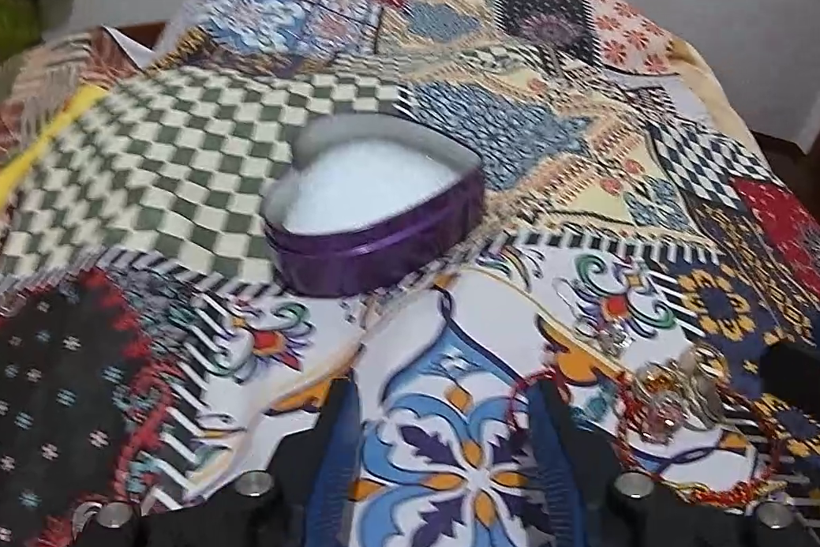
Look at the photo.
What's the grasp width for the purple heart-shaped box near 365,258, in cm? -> about 10 centimetres
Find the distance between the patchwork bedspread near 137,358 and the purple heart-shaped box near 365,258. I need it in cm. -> about 10 centimetres
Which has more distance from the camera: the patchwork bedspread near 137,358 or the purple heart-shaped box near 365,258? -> the purple heart-shaped box
